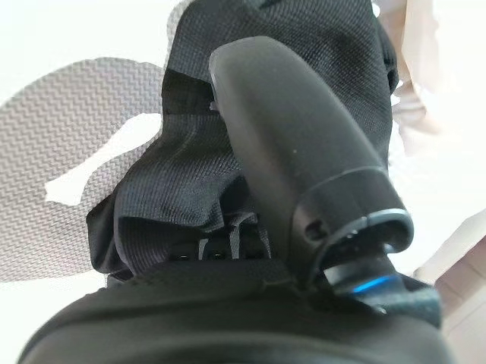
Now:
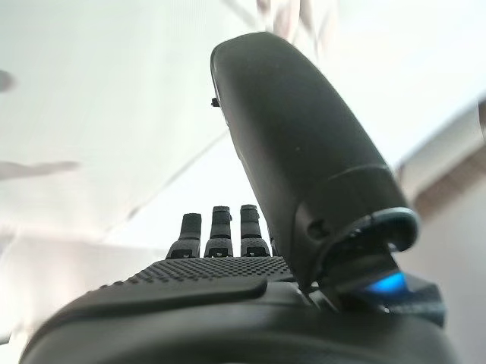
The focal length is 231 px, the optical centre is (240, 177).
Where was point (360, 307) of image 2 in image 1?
on the gripper
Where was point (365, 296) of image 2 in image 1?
on the gripper
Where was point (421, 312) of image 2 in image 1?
on the gripper
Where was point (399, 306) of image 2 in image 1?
on the gripper
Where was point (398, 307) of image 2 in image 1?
on the gripper
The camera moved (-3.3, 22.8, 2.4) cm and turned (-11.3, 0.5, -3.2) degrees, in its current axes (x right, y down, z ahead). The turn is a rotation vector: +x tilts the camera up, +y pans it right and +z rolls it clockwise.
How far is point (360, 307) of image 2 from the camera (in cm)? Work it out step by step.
Same point in image 1: it moves with the camera, so can't triangulate
Depth by eye ≈ 4.9 cm
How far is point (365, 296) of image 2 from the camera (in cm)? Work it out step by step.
Same point in image 1: it moves with the camera, so can't triangulate
Depth by eye ≈ 4.8 cm
